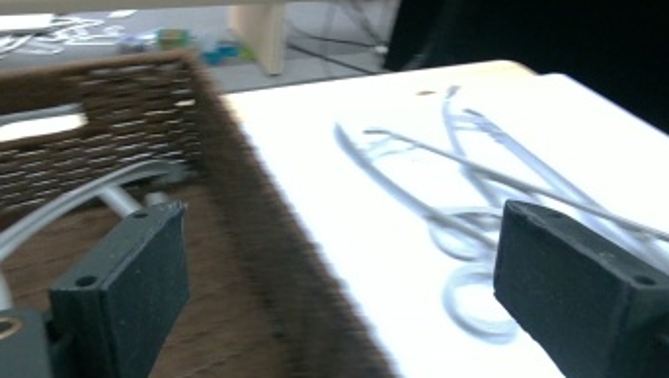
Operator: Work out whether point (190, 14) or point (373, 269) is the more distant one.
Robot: Point (190, 14)
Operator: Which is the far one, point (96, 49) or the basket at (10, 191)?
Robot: Point (96, 49)
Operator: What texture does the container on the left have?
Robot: A woven, wicker-like texture
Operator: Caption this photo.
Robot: A gripper hovers between a brown woven basket and a white tabletop with grey scissor-like tools on it.
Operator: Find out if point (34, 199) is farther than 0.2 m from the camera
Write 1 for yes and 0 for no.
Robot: 1
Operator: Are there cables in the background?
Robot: Yes, dark ones.
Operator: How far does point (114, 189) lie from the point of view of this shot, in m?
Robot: 0.320 m
